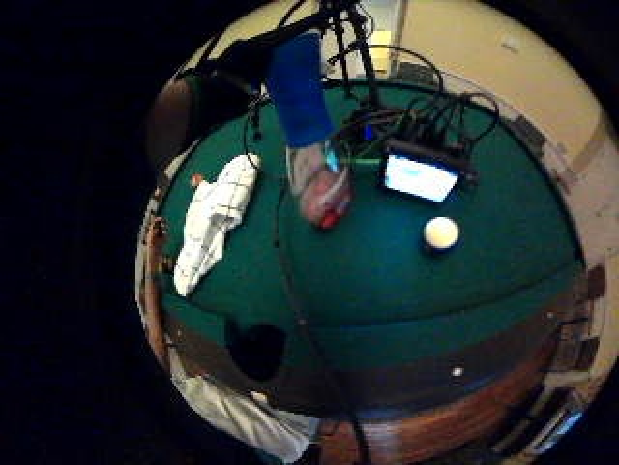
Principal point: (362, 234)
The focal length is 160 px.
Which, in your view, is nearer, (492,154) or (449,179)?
(449,179)

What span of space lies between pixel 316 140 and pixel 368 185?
0.184 meters

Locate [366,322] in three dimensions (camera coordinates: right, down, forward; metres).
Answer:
(0.005, 0.126, 0.205)

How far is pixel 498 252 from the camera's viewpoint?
0.835 ft

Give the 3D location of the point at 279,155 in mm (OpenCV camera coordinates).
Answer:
(-229, -216, 362)

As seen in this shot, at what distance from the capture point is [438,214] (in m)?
0.290

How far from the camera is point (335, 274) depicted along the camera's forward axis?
0.236 meters

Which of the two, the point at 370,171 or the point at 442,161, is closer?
the point at 442,161

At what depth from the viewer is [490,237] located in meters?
0.270

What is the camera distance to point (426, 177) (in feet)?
0.778

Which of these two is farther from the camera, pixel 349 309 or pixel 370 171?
pixel 370 171

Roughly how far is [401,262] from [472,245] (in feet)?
0.516

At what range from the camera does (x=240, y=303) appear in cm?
20.4

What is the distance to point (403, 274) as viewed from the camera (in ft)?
0.782

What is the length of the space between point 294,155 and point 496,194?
47.5 cm

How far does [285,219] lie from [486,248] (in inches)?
15.86

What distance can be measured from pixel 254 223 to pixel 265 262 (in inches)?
3.63

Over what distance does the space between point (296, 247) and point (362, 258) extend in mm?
112

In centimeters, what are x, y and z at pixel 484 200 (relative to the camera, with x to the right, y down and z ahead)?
(30.3, -8.4, 31.2)

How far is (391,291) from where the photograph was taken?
0.226m

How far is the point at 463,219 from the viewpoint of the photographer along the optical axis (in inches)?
11.27
